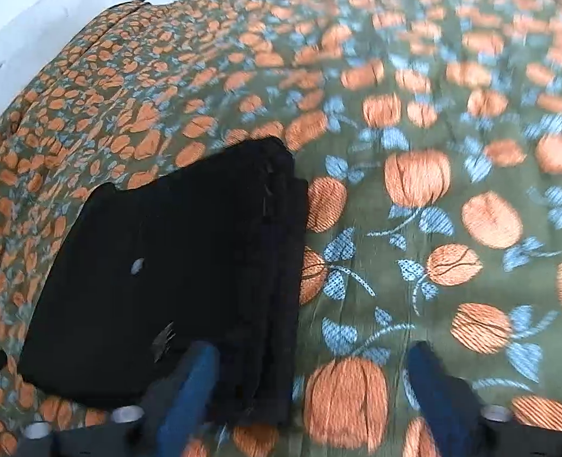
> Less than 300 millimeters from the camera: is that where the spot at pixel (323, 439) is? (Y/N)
Y
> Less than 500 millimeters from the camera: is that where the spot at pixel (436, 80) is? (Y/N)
Y
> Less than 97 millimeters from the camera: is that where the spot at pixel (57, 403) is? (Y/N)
N
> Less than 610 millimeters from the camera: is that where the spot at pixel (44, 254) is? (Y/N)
Y
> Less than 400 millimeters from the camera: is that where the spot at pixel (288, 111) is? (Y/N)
Y
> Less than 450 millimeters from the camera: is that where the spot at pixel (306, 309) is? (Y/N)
Y
